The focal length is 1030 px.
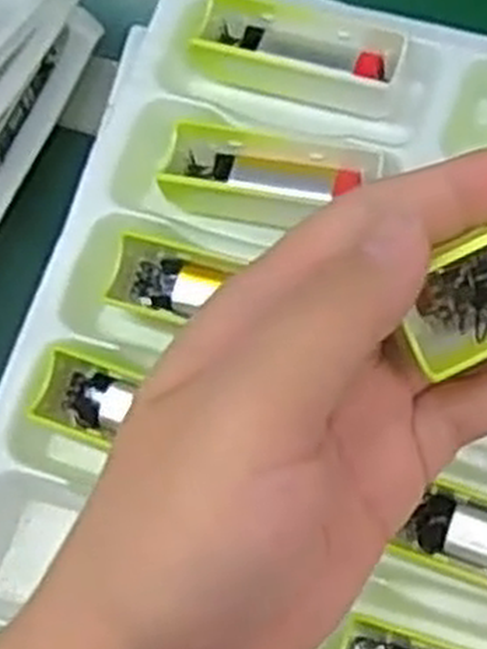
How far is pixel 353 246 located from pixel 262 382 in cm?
4.1

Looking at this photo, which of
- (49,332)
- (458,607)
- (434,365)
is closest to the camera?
(434,365)

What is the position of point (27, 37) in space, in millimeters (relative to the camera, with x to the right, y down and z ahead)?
(-97, -129, 486)

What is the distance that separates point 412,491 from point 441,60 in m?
0.196

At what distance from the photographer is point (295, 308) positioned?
0.218 meters

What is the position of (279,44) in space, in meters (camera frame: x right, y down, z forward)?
(0.014, -0.108, 0.405)

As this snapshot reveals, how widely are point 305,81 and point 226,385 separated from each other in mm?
222

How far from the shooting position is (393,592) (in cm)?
32.8

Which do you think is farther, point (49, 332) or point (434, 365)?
point (49, 332)

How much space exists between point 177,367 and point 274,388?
0.024m

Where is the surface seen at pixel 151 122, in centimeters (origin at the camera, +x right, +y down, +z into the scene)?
(-3.4, -7.5, 39.5)

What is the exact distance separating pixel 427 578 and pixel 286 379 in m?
0.150

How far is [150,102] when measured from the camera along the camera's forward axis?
39.3 cm

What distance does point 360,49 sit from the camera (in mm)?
398

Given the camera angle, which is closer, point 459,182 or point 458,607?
point 459,182

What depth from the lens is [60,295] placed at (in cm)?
37.4

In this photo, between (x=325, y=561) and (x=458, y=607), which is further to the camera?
(x=458, y=607)

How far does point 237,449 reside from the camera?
19.8cm

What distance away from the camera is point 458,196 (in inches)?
9.55

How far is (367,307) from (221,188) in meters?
0.175

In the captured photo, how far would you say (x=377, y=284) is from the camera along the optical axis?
0.219 metres

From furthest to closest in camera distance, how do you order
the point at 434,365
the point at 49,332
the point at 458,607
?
the point at 49,332 > the point at 458,607 > the point at 434,365

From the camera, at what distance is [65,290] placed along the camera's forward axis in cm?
37.5
